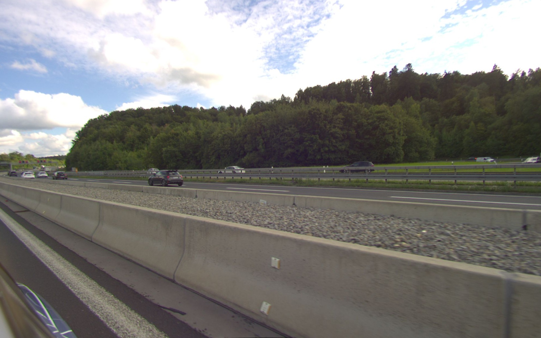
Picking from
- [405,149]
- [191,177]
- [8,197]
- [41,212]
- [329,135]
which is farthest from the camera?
[405,149]

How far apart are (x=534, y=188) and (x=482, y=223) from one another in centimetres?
1442

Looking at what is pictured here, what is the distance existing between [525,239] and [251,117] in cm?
6857

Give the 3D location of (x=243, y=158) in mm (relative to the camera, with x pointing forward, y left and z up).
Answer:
(74674, 6054, 2527)

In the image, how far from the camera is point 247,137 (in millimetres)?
68925

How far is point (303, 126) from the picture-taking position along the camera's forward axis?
65.7m

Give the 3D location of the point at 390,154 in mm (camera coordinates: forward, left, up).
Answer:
(60632, -26854, 2821)

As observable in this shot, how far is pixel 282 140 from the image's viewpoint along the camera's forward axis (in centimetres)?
6379

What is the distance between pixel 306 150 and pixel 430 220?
65056 millimetres

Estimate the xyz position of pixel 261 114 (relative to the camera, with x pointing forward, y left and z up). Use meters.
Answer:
(68.98, 1.28, 12.74)

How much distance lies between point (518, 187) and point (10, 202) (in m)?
27.5

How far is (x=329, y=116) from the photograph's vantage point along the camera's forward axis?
65053 mm

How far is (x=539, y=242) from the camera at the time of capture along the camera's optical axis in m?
2.79

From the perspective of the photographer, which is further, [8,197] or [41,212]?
[8,197]

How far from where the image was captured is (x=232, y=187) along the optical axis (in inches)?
928

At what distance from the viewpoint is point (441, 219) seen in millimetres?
4003

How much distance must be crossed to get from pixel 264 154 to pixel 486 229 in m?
62.6

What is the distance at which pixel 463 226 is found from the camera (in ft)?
11.5

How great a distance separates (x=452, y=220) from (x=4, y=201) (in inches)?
865

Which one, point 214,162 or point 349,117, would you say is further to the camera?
point 214,162

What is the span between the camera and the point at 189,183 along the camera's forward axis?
888 inches

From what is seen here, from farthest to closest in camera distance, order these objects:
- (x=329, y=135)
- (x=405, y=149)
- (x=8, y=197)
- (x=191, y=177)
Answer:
(x=405, y=149)
(x=329, y=135)
(x=191, y=177)
(x=8, y=197)

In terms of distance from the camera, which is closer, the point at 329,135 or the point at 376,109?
the point at 329,135
